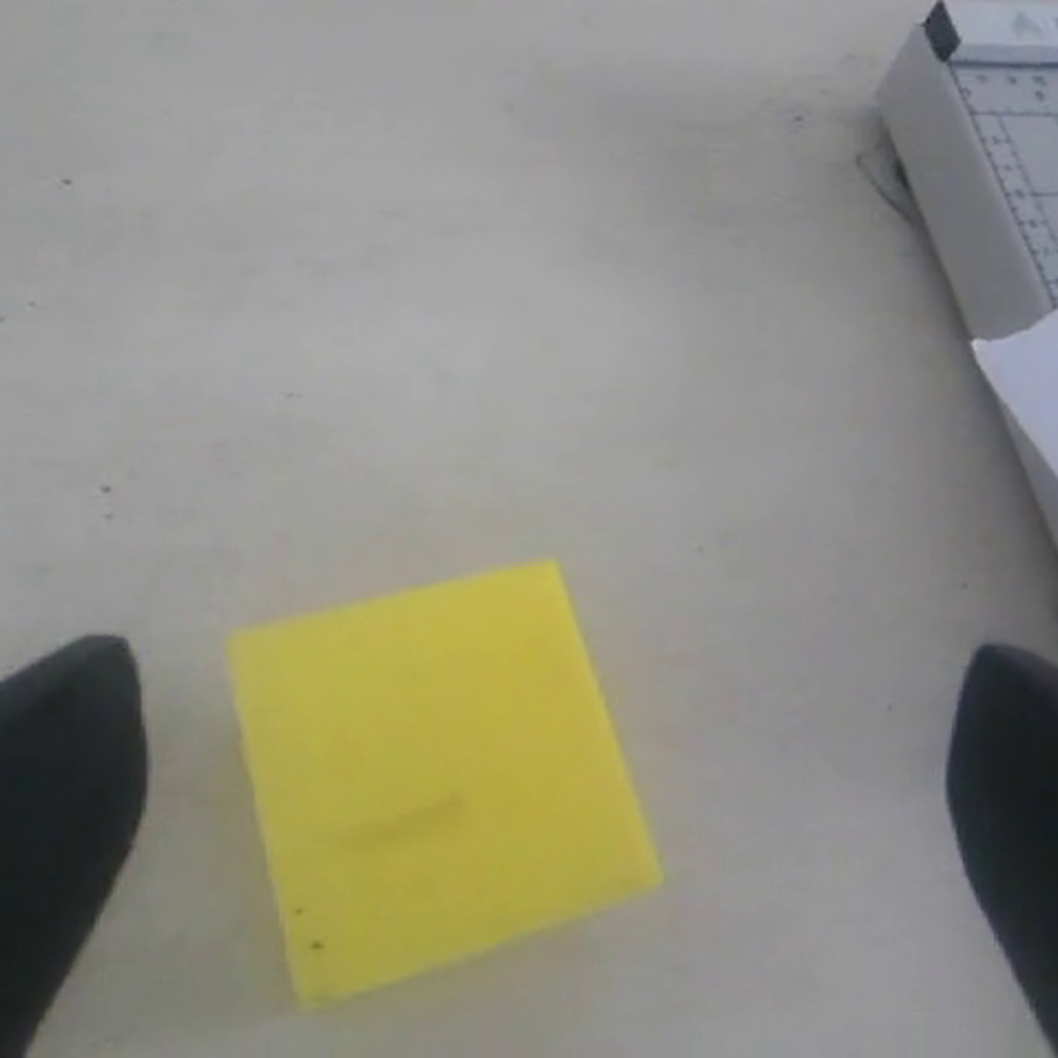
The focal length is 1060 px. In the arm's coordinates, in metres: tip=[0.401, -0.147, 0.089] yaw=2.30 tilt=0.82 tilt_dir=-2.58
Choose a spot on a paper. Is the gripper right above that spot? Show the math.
Paper: at (450, 808)
Spot straight below the gripper: (481, 814)
Offset right in the image: about -0.005 m
Offset up in the image: about 0.000 m
Image right, in the arm's axes = (cos(yaw), sin(yaw)) = (cos(2.30), sin(2.30)) = (-0.666, 0.746)
Image up, in the arm's axes = (-sin(yaw), cos(yaw)) = (-0.746, -0.666)
Move = offset right * image right + offset up * image up = -0.005 * (-0.666, 0.746) + 0.000 * (-0.746, -0.666) = (0.003, -0.004) m
Goal = tip + move = (0.401, -0.147) + (0.003, -0.004) = (0.404, -0.151) m
Distance to move = sqrt(0.003^2 + (-0.004)^2) = 0.005 m
Lined up (within 0.02 m)? 0.005 < 0.02, so yes
